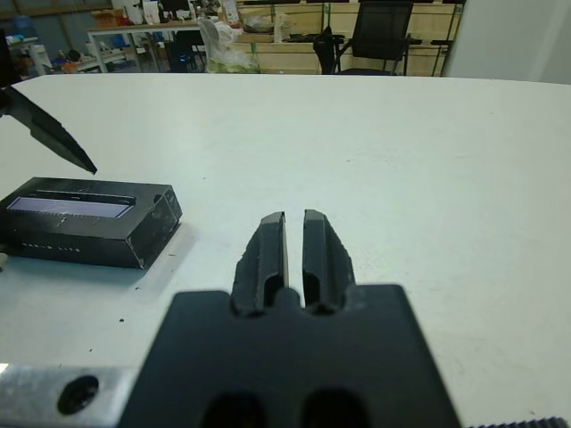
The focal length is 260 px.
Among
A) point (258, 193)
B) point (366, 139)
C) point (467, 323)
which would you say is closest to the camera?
point (467, 323)

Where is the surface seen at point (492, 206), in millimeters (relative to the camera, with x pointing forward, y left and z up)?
(206, -154, 17)

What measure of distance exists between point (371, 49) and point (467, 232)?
244.0 cm

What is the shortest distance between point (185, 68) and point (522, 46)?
3501 millimetres

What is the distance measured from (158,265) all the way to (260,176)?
0.12 m

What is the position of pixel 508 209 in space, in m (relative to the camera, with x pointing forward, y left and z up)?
(0.203, -0.165, 0.015)

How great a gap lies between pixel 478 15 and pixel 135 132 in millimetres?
2635

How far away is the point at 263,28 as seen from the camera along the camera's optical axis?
255.6cm

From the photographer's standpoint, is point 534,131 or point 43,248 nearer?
point 43,248

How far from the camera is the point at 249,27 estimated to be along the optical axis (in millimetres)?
2582

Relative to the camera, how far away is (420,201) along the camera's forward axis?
214mm

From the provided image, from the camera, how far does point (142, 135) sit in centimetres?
33.9

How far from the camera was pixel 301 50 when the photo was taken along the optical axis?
2.32 metres

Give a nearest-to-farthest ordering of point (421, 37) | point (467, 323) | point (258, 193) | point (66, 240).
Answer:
point (467, 323)
point (66, 240)
point (258, 193)
point (421, 37)

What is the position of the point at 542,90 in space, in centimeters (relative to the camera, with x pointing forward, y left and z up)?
(45.8, -44.3, 24.7)

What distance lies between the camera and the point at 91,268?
16.5 centimetres

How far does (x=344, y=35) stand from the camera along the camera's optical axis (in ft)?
7.44

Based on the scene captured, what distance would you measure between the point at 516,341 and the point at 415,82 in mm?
529

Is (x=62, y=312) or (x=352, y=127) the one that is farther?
(x=352, y=127)

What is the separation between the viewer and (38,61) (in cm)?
290.0

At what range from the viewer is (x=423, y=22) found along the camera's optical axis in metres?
2.11

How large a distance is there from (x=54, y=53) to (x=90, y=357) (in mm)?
4919

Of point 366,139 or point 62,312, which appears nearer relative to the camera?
point 62,312
